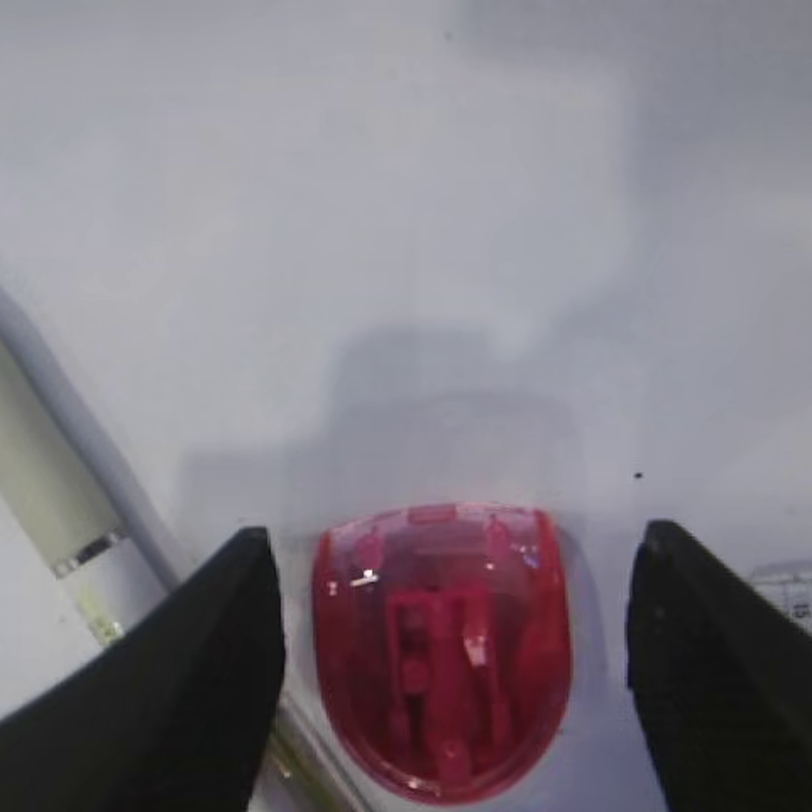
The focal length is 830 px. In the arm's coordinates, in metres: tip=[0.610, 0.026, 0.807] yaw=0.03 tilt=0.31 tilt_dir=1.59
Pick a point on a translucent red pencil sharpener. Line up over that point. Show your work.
Translucent red pencil sharpener: at (438, 599)
Spot straight below the gripper: (449, 545)
Error right in the image ≈ -0.002 m
Error up in the image ≈ -0.007 m
Image right, in the arm's axes = (cos(yaw), sin(yaw)) = (cos(0.03), sin(0.03)) = (1.000, 0.030)
Image up, in the arm's axes = (-sin(yaw), cos(yaw)) = (-0.030, 1.000)
Move = error right × image right + error up × image up = -0.002 × (1.000, 0.030) + (-0.007) × (-0.030, 1.000) = (-0.002, -0.007) m
Goal = tip + move = (0.610, 0.026) + (-0.002, -0.007) = (0.608, 0.019) m
Distance to move = √((-0.002)² + (-0.007)²) = 0.007 m
Already lined up (within 0.02 m)? 0.007 < 0.02, so yes
